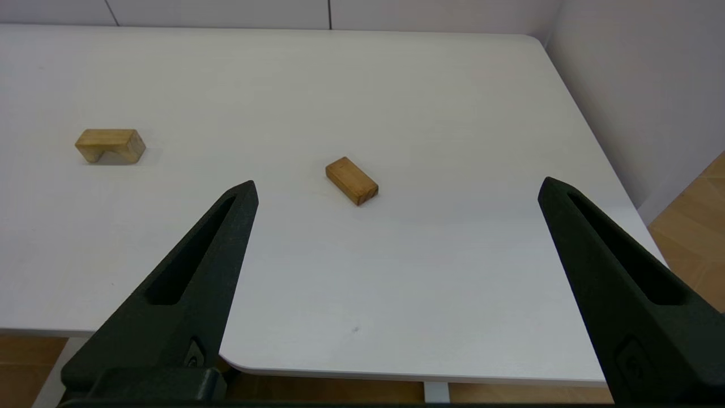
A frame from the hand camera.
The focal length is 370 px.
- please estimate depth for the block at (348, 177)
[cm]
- Depth: 39.6 centimetres.
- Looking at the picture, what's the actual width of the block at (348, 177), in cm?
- The block at (348, 177): about 3.1 centimetres.
